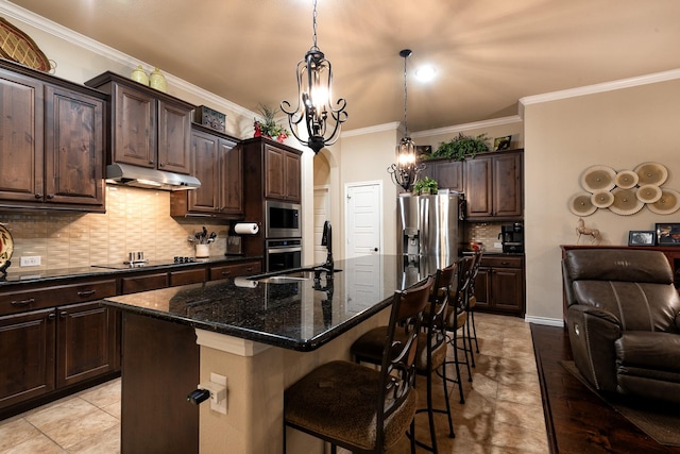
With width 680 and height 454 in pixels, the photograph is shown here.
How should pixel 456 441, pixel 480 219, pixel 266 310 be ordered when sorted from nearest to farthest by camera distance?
pixel 266 310, pixel 456 441, pixel 480 219

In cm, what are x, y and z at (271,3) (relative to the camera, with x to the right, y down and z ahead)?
(-55, -178, 251)

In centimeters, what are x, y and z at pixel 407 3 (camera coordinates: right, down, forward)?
(54, -180, 253)

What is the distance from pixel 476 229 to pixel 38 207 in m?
5.48

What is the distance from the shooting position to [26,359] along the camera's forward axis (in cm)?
213

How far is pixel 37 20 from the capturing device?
2594 mm

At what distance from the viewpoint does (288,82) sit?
12.6 ft

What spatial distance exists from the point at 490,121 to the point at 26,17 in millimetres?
5710

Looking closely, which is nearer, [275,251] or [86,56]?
[86,56]

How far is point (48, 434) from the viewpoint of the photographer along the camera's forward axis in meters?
1.95

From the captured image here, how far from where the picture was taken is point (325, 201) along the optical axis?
6238mm

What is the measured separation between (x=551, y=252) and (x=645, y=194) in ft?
3.86

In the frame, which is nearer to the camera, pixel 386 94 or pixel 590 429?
pixel 590 429

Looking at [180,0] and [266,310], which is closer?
[266,310]

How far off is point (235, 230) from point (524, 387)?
3452 millimetres

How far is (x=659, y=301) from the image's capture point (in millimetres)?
2467

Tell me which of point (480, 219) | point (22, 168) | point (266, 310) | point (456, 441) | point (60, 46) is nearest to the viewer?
point (266, 310)

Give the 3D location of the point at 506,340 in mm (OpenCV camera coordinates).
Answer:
(1895, 1295, 3580)

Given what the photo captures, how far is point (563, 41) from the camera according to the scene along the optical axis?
3070 mm

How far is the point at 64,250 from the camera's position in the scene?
2.75 m

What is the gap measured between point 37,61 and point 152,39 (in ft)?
2.94

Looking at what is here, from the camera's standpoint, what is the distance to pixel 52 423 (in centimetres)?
206

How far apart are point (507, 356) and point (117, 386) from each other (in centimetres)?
352
